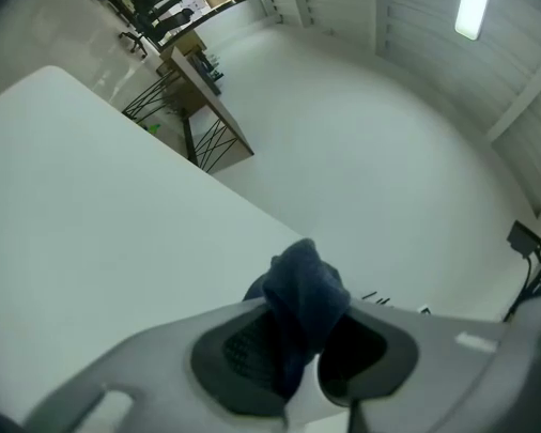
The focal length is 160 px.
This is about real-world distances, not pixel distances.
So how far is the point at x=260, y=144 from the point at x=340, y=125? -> Roughly 74.0 cm.
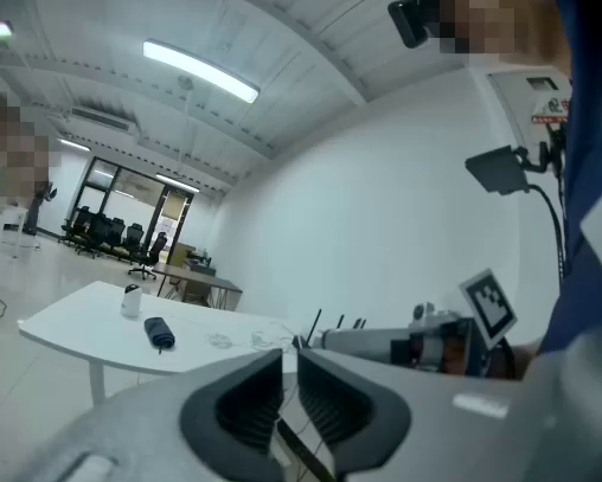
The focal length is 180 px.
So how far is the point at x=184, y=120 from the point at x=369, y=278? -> Roughly 332.3 cm.
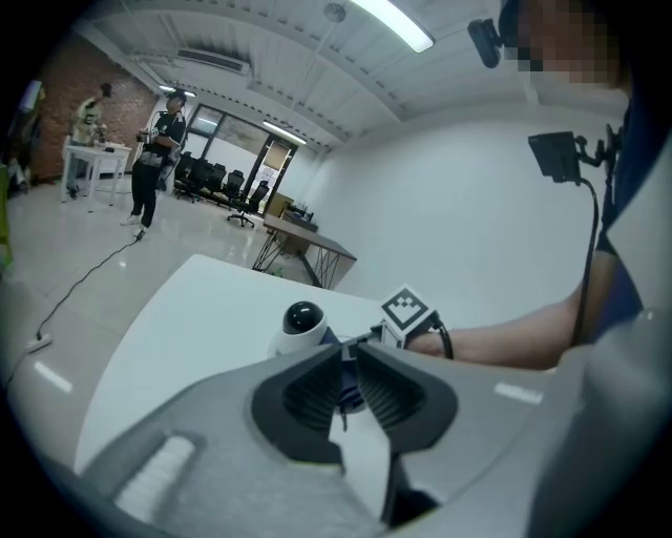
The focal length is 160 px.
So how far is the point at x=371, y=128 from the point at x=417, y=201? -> Roughly 227.4 cm.
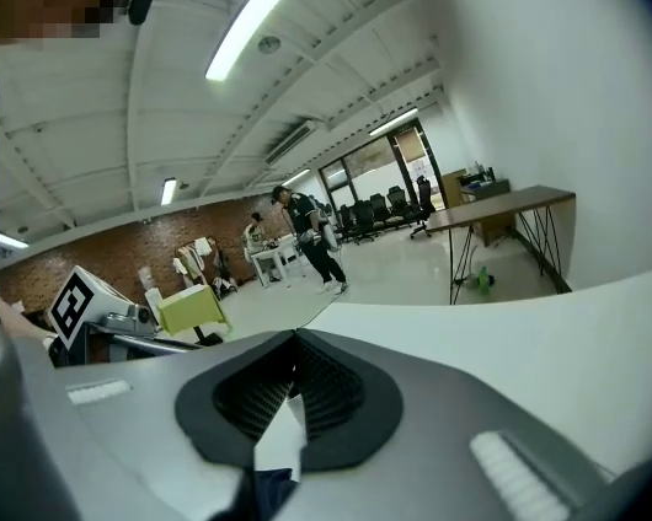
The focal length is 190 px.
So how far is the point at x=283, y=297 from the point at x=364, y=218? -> Roughly 291.2 cm.
